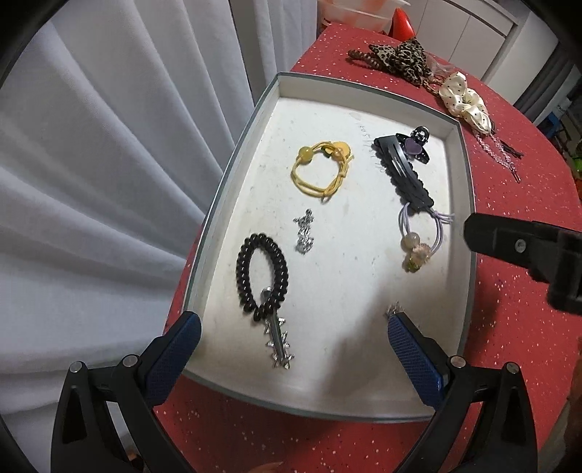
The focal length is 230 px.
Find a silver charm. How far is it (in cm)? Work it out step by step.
Position in the image: (304, 245)
Edges: (303, 216), (306, 252)
Span in pixels = √((306 − 303)² + (252 − 216)²) = 36 px
Actual span ≈ 2.9 cm
Depth = focal length × actual span ÷ span in pixels = 230 × 2.9 ÷ 36 = 18.5 cm
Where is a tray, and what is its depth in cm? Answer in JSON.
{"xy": [346, 372], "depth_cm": 15.3}
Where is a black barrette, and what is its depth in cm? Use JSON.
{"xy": [413, 143], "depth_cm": 17.4}
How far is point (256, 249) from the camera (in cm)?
17.7
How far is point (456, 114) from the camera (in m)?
0.20
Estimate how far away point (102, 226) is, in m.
0.22
